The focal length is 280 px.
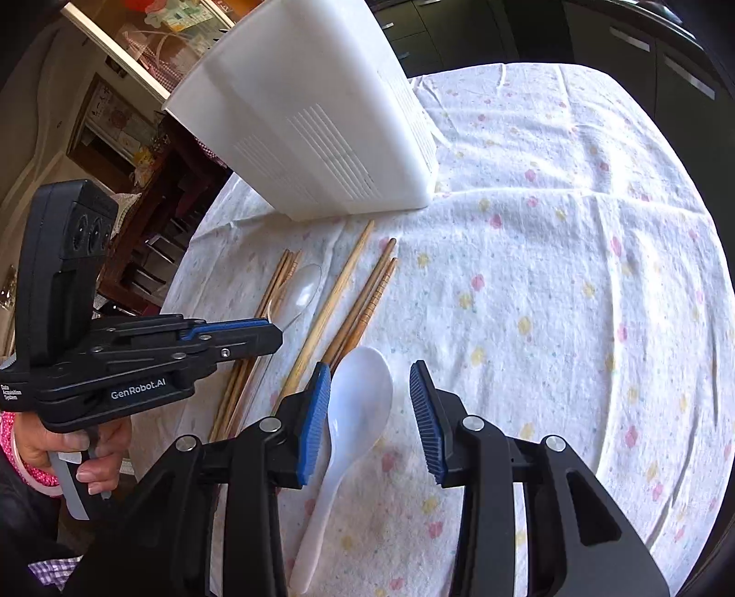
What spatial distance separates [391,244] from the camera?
0.570 feet

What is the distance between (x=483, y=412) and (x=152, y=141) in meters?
2.74

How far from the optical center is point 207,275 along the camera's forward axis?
289 millimetres

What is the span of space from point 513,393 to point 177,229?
3120 mm

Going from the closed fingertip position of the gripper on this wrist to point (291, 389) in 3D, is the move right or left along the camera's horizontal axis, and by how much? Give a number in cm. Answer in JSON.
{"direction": "left", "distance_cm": 4.6}

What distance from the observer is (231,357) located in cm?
13.8

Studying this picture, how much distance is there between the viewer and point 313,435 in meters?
0.08

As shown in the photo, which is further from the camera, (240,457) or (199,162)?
(199,162)

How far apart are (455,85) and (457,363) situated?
0.987ft

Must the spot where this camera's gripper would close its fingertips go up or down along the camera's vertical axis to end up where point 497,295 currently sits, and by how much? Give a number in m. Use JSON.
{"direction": "up", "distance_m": 0.040}

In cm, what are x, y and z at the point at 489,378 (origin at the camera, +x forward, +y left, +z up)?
(11.8, -5.7, -3.4)

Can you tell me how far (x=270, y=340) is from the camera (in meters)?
0.16

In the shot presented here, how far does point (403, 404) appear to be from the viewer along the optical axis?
13.3 cm

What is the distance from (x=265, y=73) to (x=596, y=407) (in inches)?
8.51

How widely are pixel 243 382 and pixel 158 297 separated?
2.75 m

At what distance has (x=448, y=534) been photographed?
9.3 centimetres

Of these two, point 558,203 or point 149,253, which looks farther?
point 149,253

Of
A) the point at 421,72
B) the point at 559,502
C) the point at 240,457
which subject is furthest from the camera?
the point at 421,72

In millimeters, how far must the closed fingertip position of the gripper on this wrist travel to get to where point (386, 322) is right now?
39

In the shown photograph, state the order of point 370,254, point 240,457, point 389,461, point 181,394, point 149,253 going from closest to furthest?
point 240,457 < point 181,394 < point 389,461 < point 370,254 < point 149,253

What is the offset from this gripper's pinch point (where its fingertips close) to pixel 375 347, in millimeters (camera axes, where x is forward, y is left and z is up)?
(24, -5, 12)

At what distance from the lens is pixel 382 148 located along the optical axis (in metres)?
0.14

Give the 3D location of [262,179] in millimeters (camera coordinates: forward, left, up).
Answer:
(187, 76, 92)

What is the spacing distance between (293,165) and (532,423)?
19.7cm

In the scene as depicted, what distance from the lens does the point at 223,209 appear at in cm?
35.8

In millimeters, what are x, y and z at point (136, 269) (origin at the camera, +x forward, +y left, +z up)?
(2138, 2293, 342)

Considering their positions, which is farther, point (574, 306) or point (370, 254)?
point (370, 254)
